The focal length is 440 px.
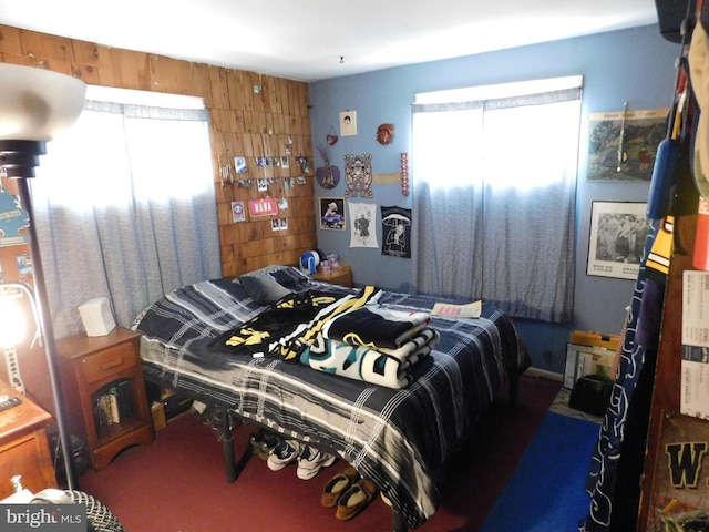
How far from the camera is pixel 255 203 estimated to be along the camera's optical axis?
3609 mm

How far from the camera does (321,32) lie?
2561 mm

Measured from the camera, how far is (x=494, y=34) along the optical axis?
2727 mm

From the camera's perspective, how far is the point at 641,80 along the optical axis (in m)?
2.68

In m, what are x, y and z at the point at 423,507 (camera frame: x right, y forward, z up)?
(0.27, 1.74, -0.94)

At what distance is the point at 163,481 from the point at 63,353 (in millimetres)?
873

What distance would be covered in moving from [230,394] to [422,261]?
6.36 ft

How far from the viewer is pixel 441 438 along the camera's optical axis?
196 cm

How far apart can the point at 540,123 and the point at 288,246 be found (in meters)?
2.23

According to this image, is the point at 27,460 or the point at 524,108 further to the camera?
the point at 524,108

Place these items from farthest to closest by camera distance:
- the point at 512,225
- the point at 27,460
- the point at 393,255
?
1. the point at 393,255
2. the point at 512,225
3. the point at 27,460

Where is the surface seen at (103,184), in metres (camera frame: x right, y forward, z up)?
(-1.49, 2.64, 0.48)

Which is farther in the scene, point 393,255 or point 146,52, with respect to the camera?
point 393,255

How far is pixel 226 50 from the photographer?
9.35 feet

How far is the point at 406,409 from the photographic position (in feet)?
6.00

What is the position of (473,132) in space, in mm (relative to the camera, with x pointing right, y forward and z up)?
(859, 3203, 962)

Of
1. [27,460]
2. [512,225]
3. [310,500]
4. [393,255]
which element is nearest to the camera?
[27,460]

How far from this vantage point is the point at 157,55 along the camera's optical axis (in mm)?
2891

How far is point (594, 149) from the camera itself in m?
2.87

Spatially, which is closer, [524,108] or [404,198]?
[524,108]

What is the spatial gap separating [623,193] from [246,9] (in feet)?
8.13

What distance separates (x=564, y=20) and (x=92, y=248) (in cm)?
302

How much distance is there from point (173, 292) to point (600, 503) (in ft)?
8.55
